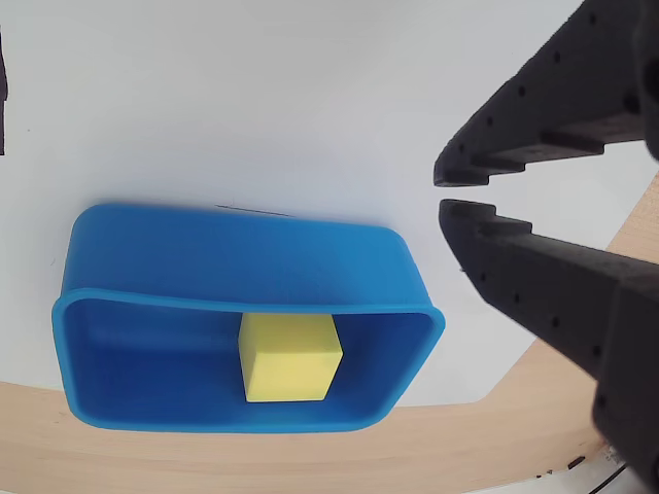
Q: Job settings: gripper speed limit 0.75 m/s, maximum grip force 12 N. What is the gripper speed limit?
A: 0.75 m/s
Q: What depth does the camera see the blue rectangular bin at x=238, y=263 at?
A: It's about 256 mm away.
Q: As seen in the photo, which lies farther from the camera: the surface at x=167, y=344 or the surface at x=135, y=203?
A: It's the surface at x=167, y=344.
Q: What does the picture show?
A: A dark gripper is near a blue bin that holds a yellow block.
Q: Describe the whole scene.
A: A blue rectangular bin with a yellow cube inside sits on a white sheet-like surface, with light wood visible at the bottom and right. Dark gripper fingers reach in from the right side of the view. Part of a dark object also shows at the left edge.
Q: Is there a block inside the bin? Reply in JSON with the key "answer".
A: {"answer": "yes"}
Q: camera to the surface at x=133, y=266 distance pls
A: It's 236 mm away.
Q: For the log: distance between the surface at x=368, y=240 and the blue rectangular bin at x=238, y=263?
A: That's roughly 67 mm.
